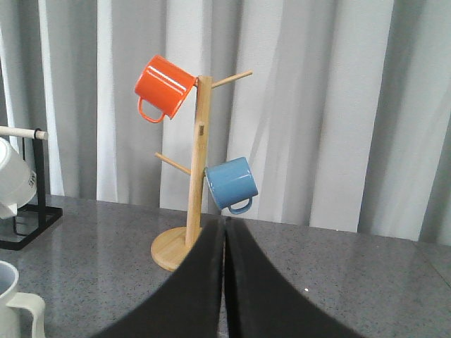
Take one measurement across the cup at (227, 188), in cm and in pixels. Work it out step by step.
Physical size ≈ 6.8 cm
Edge pixels: (212, 194), (254, 180)
Apparent size = √((254 - 212)² + (194 - 180)²) = 44 px
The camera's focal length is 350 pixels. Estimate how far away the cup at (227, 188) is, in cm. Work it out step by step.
Distance from the camera = focal length × physical size / apparent size = 350 × 6.8 / 44 = 54.1 cm
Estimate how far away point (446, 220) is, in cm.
69.6
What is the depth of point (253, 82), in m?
0.64
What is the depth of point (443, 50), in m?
0.58
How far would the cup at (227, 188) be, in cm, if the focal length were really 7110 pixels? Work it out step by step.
Distance from the camera = focal length × physical size / apparent size = 7110 × 6.8 / 44 = 1098.8 cm
